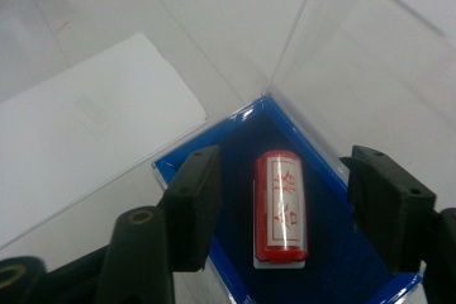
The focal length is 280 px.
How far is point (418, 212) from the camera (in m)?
0.070
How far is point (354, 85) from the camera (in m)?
0.199
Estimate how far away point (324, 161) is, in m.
0.157
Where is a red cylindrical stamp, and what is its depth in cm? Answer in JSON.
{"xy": [280, 232], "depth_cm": 9.5}
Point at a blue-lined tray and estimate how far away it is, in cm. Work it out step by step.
Location: (343, 276)
Edge pixels: (222, 275), (340, 180)
Span in the image = sqrt((340 - 222)^2 + (275 - 180)^2) = 151 px
Actual span: about 8.0 cm
Depth = focal length * actual span / span in the image = 280 * 8.0 / 151 = 14.8 cm
